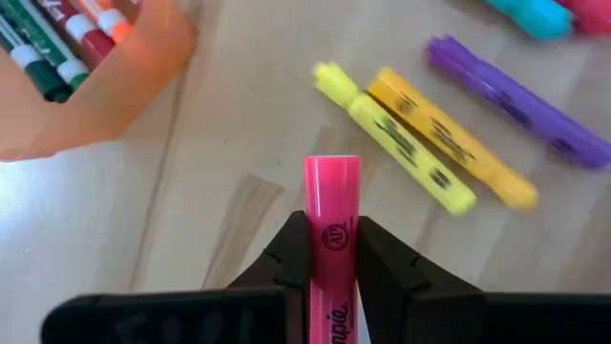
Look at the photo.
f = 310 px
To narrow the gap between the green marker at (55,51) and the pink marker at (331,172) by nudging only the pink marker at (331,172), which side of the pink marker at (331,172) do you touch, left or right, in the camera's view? Right
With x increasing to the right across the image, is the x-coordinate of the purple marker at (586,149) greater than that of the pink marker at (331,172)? Yes
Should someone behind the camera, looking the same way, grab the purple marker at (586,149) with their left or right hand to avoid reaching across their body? Right
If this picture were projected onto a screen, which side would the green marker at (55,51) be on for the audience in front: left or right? Left
